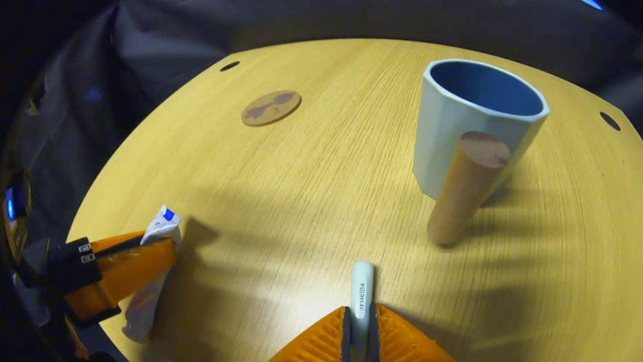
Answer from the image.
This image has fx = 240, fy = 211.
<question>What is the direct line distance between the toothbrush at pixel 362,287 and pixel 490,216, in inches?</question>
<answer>Approximately 5.0 in</answer>
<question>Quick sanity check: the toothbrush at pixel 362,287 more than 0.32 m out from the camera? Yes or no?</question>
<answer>No</answer>
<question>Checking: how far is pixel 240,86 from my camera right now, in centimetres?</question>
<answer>Approximately 41.5 cm</answer>
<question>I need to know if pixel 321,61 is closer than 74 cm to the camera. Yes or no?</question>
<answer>Yes</answer>
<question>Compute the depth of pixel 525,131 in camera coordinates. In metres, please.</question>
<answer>Approximately 0.096 m</answer>
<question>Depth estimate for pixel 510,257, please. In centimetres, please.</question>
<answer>Approximately 13.6 cm</answer>
